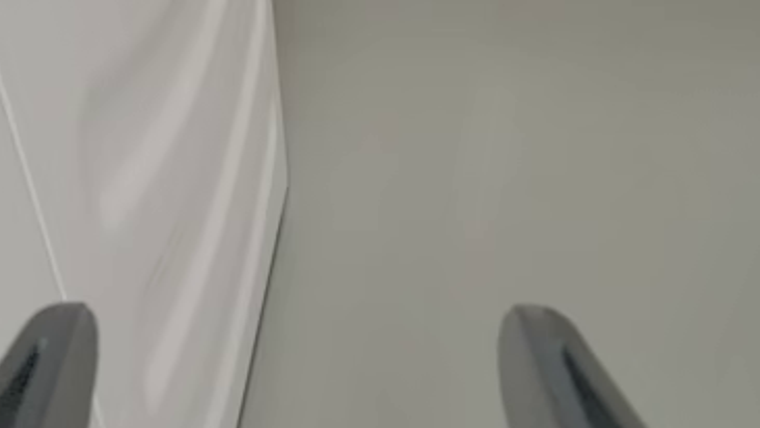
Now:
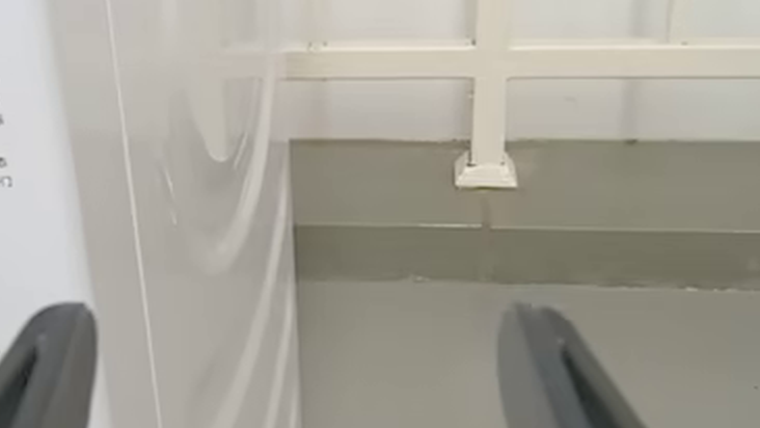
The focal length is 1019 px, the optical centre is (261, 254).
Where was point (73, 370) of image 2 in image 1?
on the gripper
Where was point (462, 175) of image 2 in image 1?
out of view
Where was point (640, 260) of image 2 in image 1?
out of view
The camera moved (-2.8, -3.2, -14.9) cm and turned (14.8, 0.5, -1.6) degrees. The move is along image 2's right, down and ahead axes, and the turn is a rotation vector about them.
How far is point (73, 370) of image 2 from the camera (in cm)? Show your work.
Same point in image 1: it moves with the camera, so can't triangulate
Estimated depth ≈ 10.1 cm
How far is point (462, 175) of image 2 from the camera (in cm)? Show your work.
Same point in image 1: out of view, so can't triangulate
Estimated depth ≈ 132.0 cm
